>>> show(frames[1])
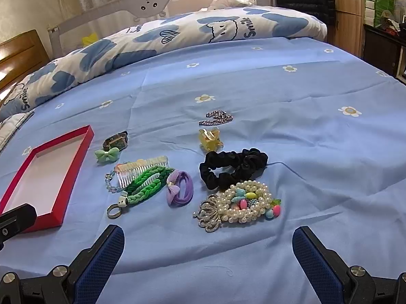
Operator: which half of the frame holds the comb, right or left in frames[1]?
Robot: left
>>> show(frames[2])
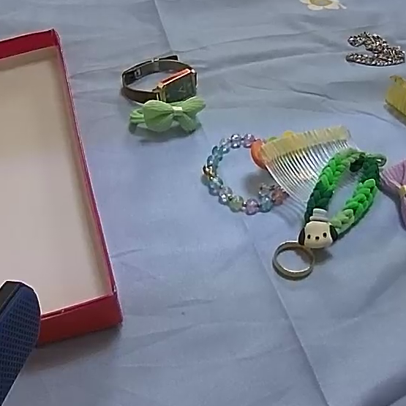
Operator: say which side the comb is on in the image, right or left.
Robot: right
